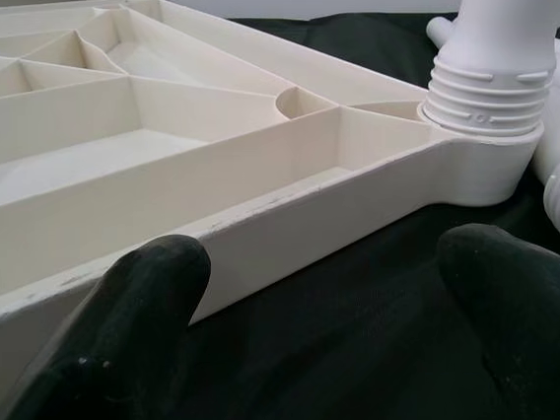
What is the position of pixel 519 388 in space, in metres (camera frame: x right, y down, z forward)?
(0.041, 0.031, 0.068)

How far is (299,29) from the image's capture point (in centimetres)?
51.1

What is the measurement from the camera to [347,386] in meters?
0.112

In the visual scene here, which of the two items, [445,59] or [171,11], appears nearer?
[445,59]

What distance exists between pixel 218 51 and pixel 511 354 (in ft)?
0.808

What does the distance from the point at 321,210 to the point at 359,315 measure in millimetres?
37

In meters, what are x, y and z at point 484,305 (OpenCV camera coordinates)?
(0.041, 0.019, 0.078)

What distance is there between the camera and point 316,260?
15.5 centimetres

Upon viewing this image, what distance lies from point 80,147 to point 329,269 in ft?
0.544

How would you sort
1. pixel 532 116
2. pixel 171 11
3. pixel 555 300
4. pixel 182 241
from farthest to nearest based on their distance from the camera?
pixel 171 11
pixel 532 116
pixel 182 241
pixel 555 300

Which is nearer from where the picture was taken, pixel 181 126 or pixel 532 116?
pixel 532 116

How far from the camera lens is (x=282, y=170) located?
0.182m

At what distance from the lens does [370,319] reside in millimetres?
131

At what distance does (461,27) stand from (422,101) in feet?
0.114

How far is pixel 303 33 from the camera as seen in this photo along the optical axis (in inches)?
19.51

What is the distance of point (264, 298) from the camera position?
14.2 centimetres

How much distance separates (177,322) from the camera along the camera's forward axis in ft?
0.261

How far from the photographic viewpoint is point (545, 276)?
0.069 metres

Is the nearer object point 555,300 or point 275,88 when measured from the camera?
point 555,300

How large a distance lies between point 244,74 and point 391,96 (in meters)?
0.093

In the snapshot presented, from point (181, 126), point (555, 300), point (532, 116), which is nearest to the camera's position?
point (555, 300)

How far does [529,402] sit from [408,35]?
1.567 ft

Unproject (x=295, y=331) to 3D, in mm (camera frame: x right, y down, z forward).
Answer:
(5, 39, 130)
